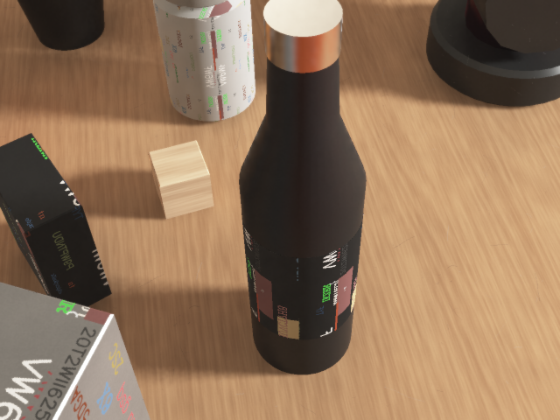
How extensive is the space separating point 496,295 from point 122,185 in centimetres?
26.6

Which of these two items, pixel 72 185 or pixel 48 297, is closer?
pixel 48 297

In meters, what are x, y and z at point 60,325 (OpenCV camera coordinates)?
(-0.075, 0.040, 0.262)

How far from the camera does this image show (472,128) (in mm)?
577

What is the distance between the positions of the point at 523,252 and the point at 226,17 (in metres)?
0.250

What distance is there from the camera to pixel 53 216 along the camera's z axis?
41.5 centimetres

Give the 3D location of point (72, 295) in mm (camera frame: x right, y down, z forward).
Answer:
(-126, 52, 465)

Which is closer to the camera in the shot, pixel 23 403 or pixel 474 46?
pixel 23 403

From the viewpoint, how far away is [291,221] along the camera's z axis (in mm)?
342

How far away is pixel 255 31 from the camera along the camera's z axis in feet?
2.157

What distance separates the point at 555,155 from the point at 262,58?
243 millimetres

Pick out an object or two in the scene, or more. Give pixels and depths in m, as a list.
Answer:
- bottle (302,195): 0.335 m
- box (49,224): 0.415 m

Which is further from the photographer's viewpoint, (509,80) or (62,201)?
(509,80)

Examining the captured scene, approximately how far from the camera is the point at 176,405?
438mm

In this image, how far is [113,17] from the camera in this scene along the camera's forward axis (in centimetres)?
67.5

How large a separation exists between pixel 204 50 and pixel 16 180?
0.164m

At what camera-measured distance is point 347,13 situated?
0.672 meters

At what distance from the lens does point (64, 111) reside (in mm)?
598
